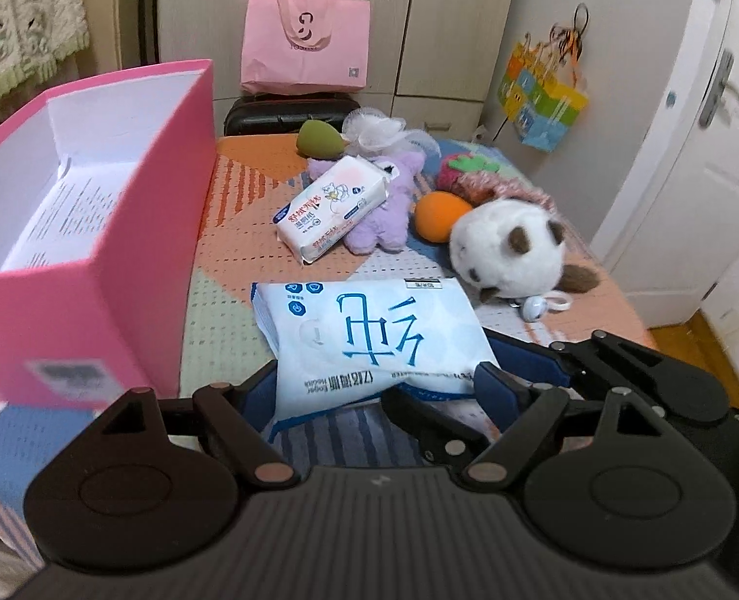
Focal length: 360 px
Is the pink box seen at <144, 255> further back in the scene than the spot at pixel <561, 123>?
No.
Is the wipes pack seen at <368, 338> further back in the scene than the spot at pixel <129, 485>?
Yes.
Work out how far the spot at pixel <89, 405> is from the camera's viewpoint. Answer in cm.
14.8 cm.
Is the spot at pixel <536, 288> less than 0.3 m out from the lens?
Yes.
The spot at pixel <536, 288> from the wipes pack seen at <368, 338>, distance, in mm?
134 mm.
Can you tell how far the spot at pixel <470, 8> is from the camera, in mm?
814 mm.
